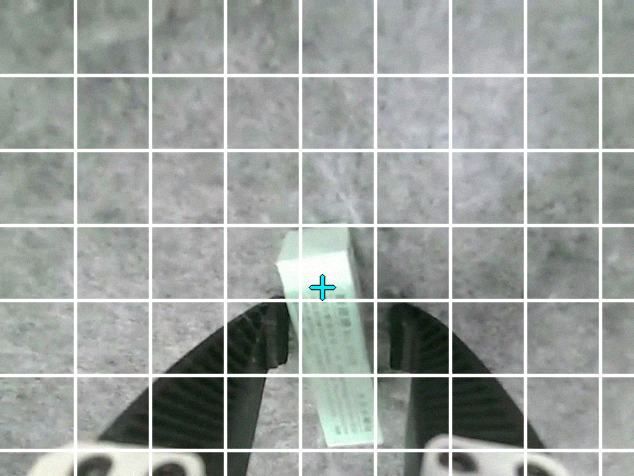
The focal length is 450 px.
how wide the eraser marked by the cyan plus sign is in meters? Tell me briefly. Best guess: 0.018 m.
